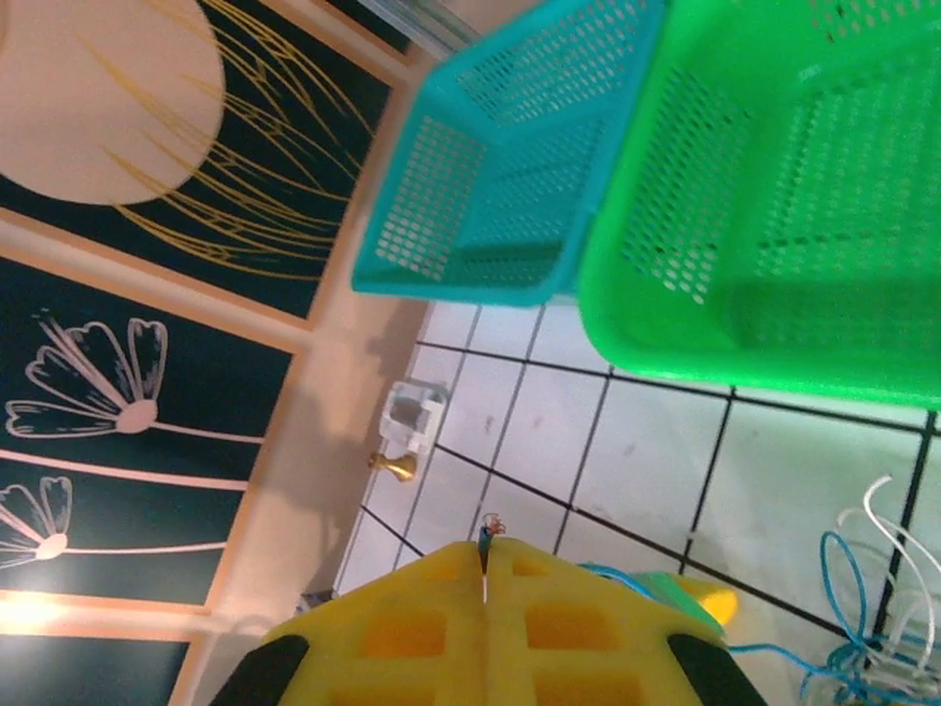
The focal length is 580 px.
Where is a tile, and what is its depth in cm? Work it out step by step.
Pixel: (644, 471)
Endpoints: (628, 528), (669, 390)
Apparent span = √((669 - 628)² + (528 - 390)²) = 144 px
Actual span ≈ 9.4 cm
Distance = focal length · actual span / apparent span = 580 · 9.4 / 144 = 37.9 cm
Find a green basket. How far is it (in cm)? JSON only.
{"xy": [762, 253], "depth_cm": 35.5}
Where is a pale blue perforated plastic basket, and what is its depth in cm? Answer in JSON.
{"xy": [515, 131], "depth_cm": 63.8}
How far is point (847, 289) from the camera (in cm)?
30.8
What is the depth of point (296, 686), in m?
0.056
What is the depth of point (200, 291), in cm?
62.7
